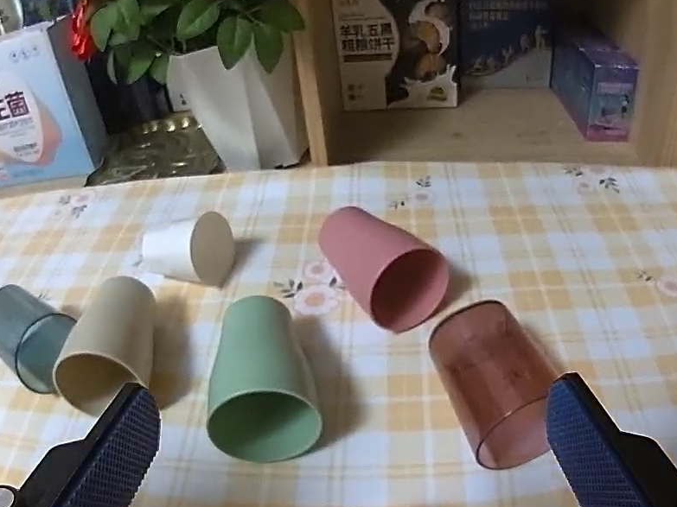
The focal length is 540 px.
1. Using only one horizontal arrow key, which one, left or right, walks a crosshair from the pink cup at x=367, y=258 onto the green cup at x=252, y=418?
left
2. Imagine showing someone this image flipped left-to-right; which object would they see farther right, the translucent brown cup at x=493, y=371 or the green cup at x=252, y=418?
the green cup
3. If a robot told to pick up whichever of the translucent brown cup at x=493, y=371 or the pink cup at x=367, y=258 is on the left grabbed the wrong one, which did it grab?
the translucent brown cup
